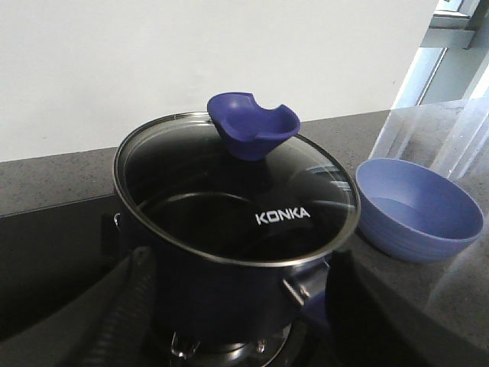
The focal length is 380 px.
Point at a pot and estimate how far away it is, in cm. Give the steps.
Pixel: (219, 286)
Opposite edges: (121, 207), (325, 255)
Apparent span = √((325 − 121)² + (255 − 207)²) = 210 px
True span ≈ 12.1 cm
Distance from the camera = focal length × true span ÷ apparent span = 380 × 12.1 ÷ 210 = 21.9 cm
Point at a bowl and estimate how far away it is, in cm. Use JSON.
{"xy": [418, 217], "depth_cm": 49.2}
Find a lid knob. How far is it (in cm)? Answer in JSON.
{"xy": [250, 129], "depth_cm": 23.9}
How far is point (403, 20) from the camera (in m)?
0.67
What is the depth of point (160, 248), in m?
0.21
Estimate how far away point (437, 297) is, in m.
0.41
